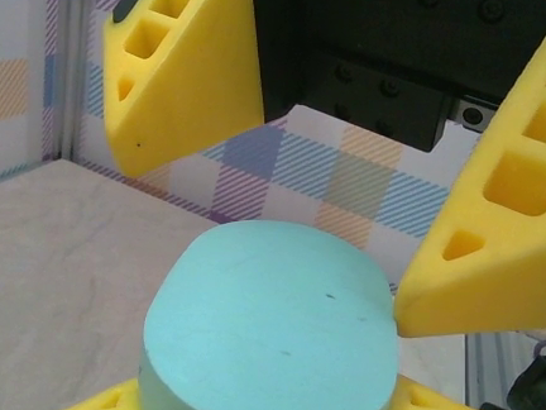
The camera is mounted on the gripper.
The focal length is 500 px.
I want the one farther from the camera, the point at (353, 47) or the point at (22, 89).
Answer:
That's the point at (22, 89).
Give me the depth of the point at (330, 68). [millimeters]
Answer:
163 mm from the camera.
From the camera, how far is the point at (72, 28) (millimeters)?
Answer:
795 mm or so.
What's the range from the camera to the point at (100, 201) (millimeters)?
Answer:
Maybe 760 mm.
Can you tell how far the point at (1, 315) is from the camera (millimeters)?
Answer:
I'd say 506 mm.
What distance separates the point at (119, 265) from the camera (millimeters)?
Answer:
Looks like 632 mm.
